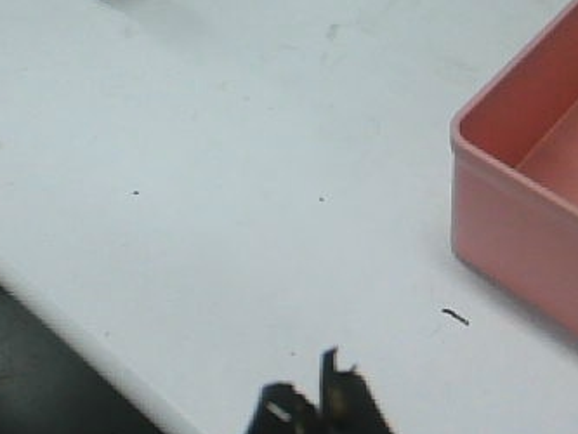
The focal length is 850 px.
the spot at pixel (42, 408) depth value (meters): 1.211
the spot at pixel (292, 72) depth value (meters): 0.541
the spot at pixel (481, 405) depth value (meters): 0.414
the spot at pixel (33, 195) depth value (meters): 0.492
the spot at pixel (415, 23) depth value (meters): 0.562
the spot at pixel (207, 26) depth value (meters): 0.567
